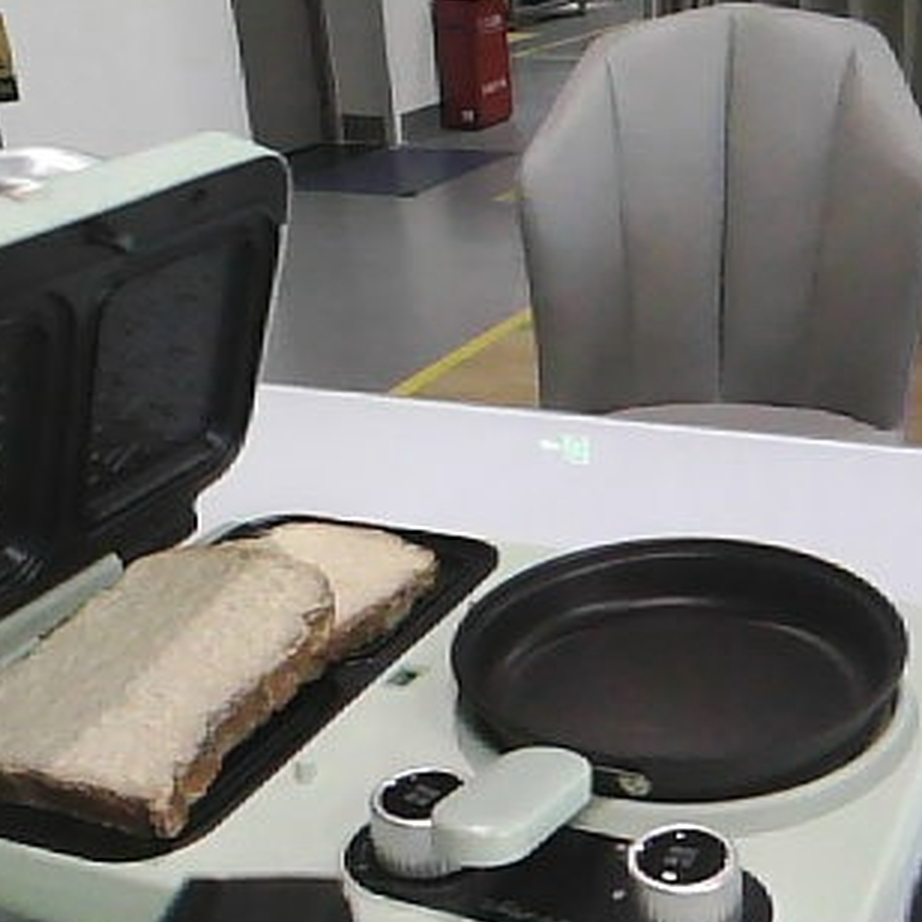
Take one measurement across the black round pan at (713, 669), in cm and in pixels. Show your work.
Real span ~ 15.6 cm
Edge pixels: (456, 670), (902, 670)
Span in pixels = 902 - 456 = 446 px
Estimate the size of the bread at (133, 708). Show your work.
Real span ~ 13.3 cm
Edge pixels: (26, 805), (297, 560)
Span in pixels = sqrt((297 - 26)**2 + (805 - 560)**2) = 365 px
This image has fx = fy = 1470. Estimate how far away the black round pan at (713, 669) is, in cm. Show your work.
Depth = focal length * real span / span in pixels = 1470 * 15.6 / 446 = 51.4 cm
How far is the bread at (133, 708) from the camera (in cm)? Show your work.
Depth = focal length * real span / span in pixels = 1470 * 13.3 / 365 = 53.6 cm
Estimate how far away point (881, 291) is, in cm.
167.8
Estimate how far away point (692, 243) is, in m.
1.780
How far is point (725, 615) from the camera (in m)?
0.588
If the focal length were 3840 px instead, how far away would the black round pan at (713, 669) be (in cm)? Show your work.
Depth = focal length * real span / span in pixels = 3840 * 15.6 / 446 = 134.3 cm
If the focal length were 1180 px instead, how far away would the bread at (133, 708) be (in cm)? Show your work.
Depth = focal length * real span / span in pixels = 1180 * 13.3 / 365 = 43.0 cm
